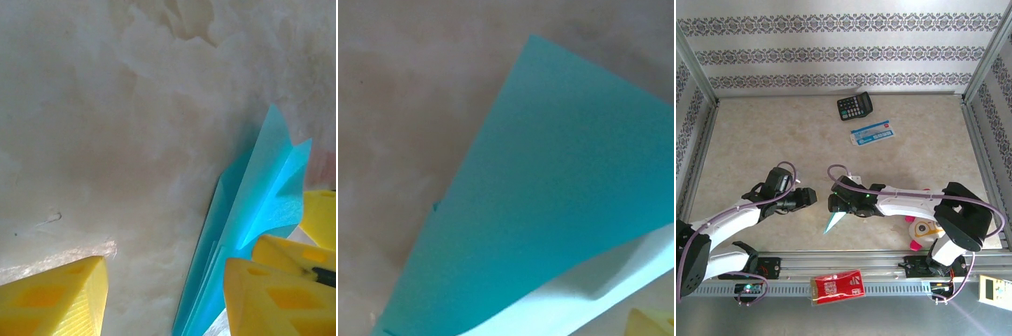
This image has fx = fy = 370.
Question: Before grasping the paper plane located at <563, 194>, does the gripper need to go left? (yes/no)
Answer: no

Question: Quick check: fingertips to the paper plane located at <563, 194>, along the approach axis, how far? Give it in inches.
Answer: 0.4

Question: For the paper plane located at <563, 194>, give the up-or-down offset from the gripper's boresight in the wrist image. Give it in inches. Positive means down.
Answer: -1.3

